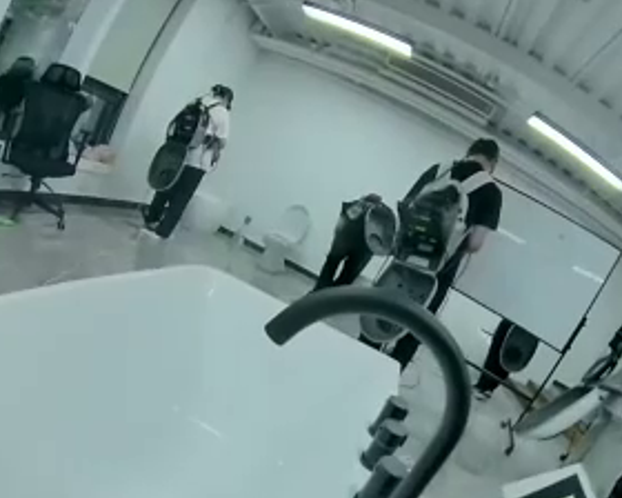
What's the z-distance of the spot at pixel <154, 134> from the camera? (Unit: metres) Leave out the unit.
3.800

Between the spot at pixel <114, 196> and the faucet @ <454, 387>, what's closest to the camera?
faucet @ <454, 387>

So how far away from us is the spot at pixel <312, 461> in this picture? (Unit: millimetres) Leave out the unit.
926

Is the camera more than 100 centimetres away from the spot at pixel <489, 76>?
yes

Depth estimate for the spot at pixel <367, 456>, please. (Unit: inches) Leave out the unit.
17.4

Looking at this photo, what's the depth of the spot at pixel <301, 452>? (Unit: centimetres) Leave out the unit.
94.5

